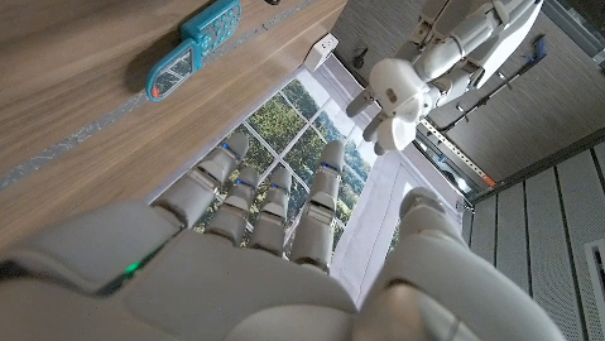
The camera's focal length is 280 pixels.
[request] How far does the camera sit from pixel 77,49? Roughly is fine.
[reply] Maybe 22 cm.
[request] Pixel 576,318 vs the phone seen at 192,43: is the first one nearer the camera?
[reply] no
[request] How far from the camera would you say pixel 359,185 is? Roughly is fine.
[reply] 88 cm, roughly.
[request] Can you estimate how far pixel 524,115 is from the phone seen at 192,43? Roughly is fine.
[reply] 217 cm or so.
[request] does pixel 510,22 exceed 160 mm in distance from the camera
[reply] yes
